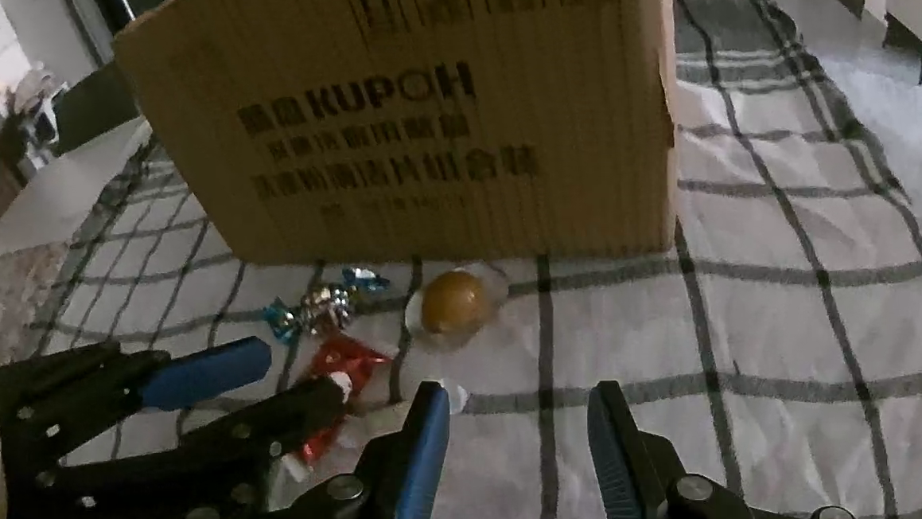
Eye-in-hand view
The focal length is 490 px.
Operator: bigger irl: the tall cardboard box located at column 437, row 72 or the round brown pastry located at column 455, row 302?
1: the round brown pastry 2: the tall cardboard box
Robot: 2
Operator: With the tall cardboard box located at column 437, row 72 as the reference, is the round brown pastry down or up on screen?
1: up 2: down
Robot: 2
